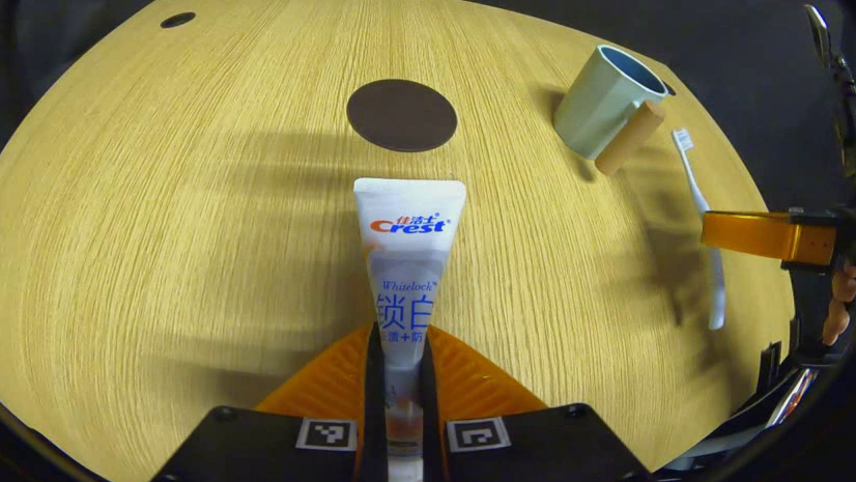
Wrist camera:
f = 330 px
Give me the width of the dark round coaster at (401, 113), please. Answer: Approx. 99mm.
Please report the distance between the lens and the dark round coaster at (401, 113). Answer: Approx. 289mm.
